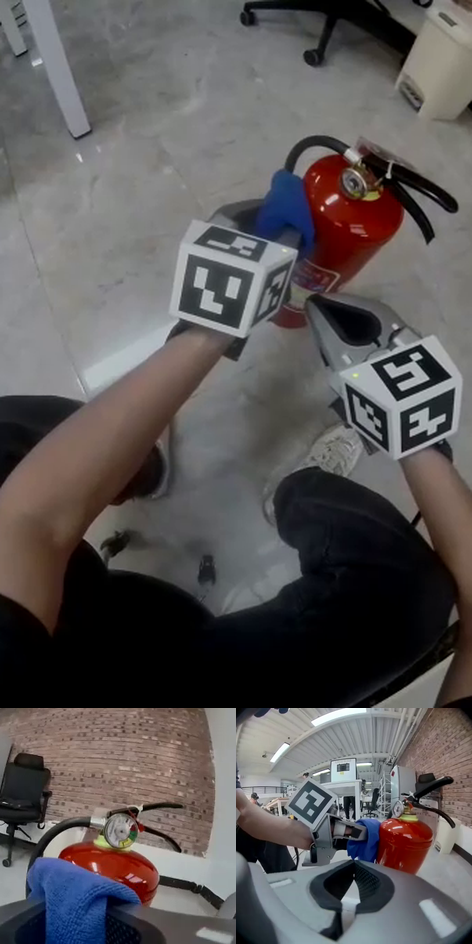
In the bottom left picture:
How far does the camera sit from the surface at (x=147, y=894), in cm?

12.8cm

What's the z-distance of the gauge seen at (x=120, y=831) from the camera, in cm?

14.0cm

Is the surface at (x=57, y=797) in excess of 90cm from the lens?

yes

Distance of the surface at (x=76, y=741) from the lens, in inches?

54.1in

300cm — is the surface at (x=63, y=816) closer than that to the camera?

yes

